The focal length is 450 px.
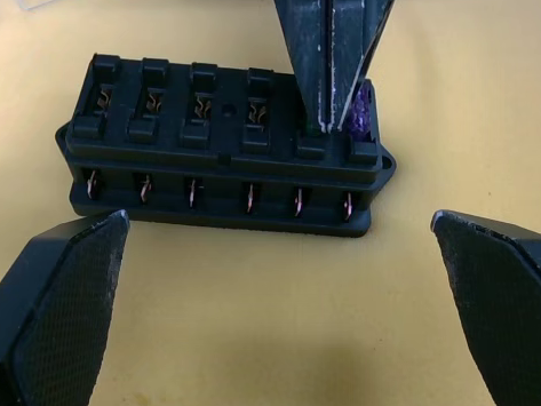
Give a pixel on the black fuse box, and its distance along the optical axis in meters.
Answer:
(223, 151), 0.119 meters

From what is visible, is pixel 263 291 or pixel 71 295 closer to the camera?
pixel 71 295

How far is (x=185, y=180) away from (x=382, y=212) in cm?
6.1

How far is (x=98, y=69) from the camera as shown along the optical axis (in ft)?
0.427

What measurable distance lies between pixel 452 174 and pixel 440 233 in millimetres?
52

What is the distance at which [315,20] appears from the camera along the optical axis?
10.5 centimetres

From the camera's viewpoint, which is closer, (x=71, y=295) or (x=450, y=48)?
(x=71, y=295)

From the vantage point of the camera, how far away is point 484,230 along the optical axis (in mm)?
86

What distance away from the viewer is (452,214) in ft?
0.319

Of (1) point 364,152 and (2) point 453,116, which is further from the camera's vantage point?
(2) point 453,116

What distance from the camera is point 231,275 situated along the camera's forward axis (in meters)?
0.132

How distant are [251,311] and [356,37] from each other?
7.6 centimetres

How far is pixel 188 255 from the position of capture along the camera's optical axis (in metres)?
0.136

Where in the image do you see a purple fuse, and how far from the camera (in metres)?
(363, 110), 0.124 metres

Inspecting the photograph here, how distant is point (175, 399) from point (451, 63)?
0.487 ft

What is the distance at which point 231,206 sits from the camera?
131mm

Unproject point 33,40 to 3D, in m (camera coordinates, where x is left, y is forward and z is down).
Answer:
(0.103, 0.186, -0.071)

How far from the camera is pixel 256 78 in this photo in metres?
0.126

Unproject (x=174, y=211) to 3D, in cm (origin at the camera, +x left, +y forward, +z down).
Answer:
(2.8, 13.1, 0.2)
